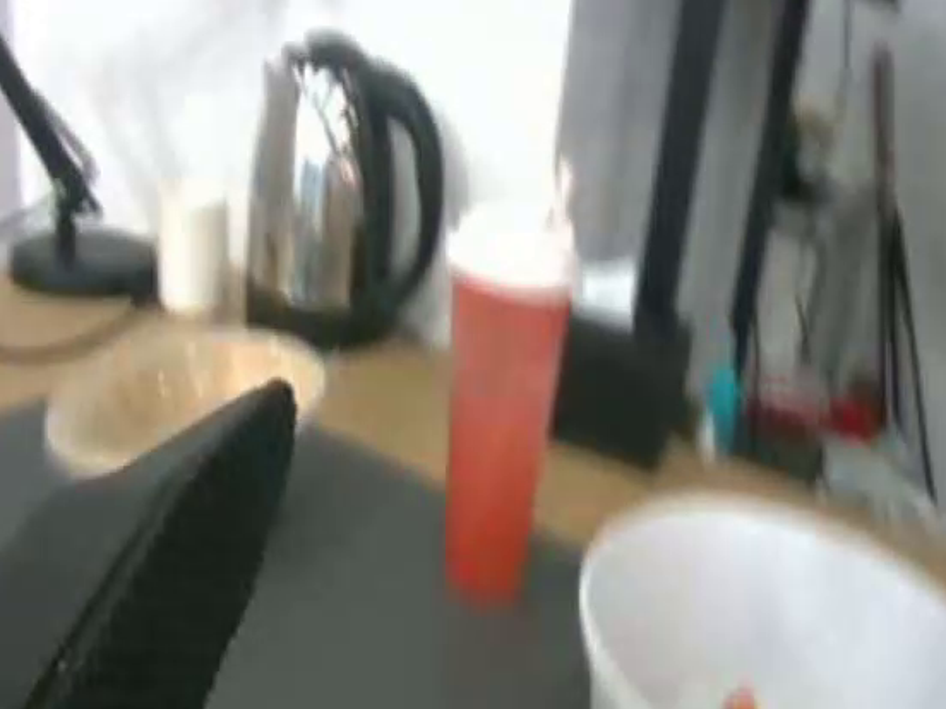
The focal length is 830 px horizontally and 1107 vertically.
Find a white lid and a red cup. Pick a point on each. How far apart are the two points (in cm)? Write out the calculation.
White lid: pixel (514, 245), depth: about 51.2 cm
Red cup: pixel (509, 327), depth: about 50.6 cm
Difference in the image plane: about 3.9 cm
Depth difference = 51.2 - 50.6 = 0.6 cm
Total distance = sqrt(difference in the image plane^2 + depth difference^2) = sqrt(3.9^2 + 0.6^2) = 3.9 cm
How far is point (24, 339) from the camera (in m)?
0.774
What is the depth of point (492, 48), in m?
0.871
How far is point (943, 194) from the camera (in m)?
2.737
